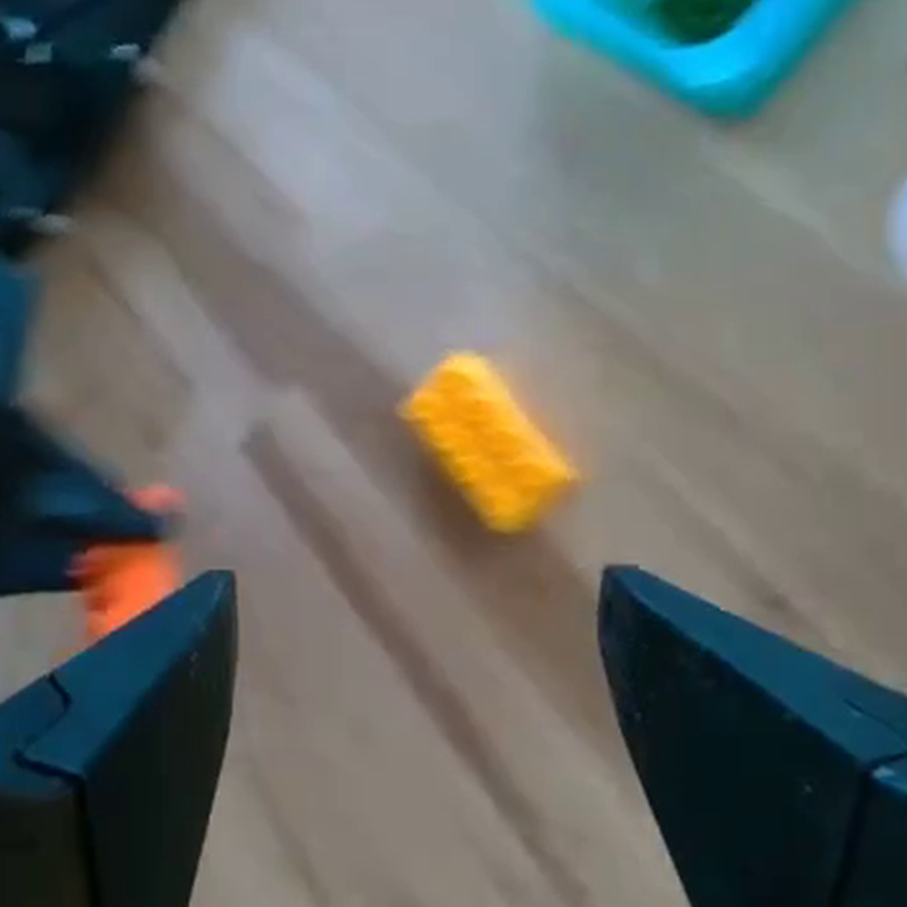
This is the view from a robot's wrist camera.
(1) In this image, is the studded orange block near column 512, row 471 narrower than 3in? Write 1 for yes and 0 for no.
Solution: 1
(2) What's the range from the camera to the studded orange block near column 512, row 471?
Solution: Around 30.3cm.
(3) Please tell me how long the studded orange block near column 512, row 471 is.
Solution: Around 6.7cm.
